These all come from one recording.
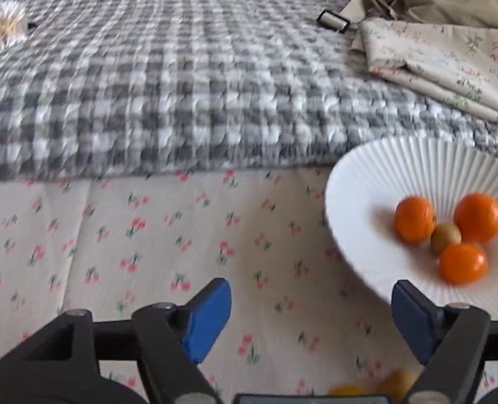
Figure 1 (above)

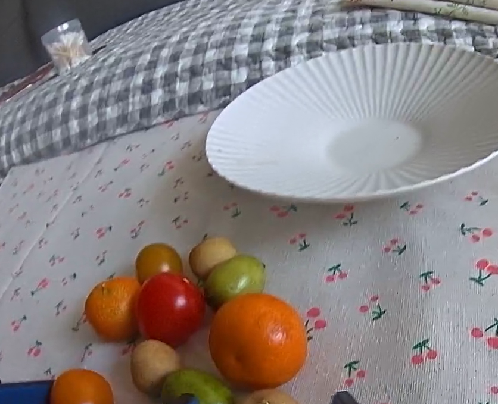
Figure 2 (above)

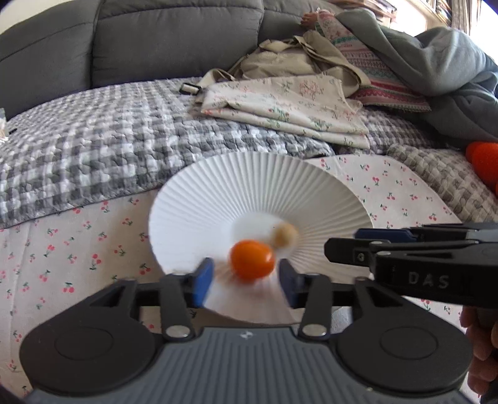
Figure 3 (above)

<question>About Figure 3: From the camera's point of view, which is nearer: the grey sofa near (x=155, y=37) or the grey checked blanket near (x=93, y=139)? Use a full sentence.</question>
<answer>Looking at the grey sofa near (x=155, y=37) and the grey checked blanket near (x=93, y=139), the camera sits closer to the grey checked blanket.</answer>
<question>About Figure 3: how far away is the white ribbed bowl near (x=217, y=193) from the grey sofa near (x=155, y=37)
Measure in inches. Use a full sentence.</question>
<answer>The distance from the grey sofa near (x=155, y=37) to the white ribbed bowl near (x=217, y=193) is 25.1 inches.</answer>
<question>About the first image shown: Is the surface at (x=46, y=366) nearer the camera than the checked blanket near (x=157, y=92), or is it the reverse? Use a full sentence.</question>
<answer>The nearer to the camera, of the surface at (x=46, y=366) and the checked blanket near (x=157, y=92), is the surface at (x=46, y=366).</answer>
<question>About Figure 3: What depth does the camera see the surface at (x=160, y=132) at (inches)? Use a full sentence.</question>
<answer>The camera depth at the surface at (x=160, y=132) is 11.9 inches.</answer>
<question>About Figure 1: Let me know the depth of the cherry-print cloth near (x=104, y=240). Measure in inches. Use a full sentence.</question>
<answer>Looking through the camera, the cherry-print cloth near (x=104, y=240) is about 11.9 inches away.</answer>
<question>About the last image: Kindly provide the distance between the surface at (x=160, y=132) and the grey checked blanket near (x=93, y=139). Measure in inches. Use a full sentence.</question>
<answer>The distance from the surface at (x=160, y=132) to the grey checked blanket near (x=93, y=139) is 4.0 inches.</answer>
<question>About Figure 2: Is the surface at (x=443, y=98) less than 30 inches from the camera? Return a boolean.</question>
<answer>True</answer>
